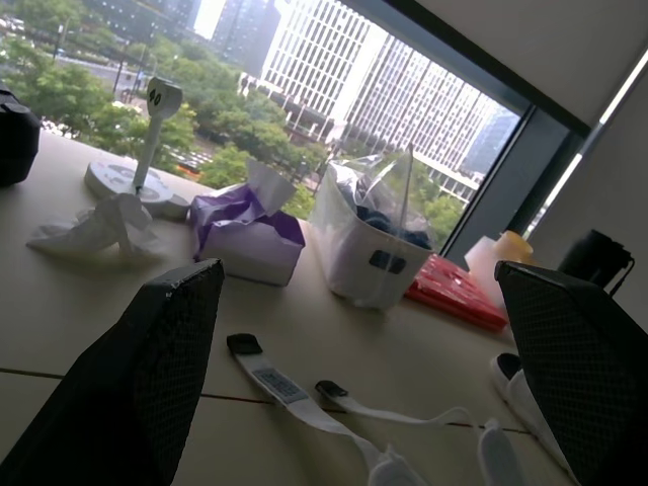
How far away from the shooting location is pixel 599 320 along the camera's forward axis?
0.066 meters

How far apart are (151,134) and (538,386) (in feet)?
1.547

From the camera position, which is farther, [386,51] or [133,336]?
[386,51]

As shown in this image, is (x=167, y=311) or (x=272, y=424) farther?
(x=272, y=424)

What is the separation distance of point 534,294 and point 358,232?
0.400 meters

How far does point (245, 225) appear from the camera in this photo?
1.374 feet

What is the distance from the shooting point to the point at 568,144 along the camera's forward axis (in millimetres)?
1058

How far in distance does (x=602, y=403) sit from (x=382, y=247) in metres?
0.423

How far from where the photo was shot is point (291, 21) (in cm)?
83.6

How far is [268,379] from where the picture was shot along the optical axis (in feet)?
0.982

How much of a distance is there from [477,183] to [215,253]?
893 mm

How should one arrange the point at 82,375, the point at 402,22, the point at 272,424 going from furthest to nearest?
1. the point at 402,22
2. the point at 272,424
3. the point at 82,375

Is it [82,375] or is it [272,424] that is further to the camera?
[272,424]

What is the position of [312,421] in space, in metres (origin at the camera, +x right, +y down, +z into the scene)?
(-0.009, 0.122, 0.273)

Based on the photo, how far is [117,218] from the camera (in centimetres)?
35.1

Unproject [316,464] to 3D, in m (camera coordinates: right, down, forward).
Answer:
(-0.005, 0.142, 0.254)

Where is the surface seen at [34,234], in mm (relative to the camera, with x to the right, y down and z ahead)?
(-252, -8, 342)

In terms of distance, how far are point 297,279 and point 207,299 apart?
438mm

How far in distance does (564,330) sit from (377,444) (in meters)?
0.260

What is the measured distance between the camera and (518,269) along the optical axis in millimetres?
94

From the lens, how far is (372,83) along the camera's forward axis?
0.921 meters

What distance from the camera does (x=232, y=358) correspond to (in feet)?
1.033

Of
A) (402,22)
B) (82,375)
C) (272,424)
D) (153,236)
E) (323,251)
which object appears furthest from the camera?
(402,22)
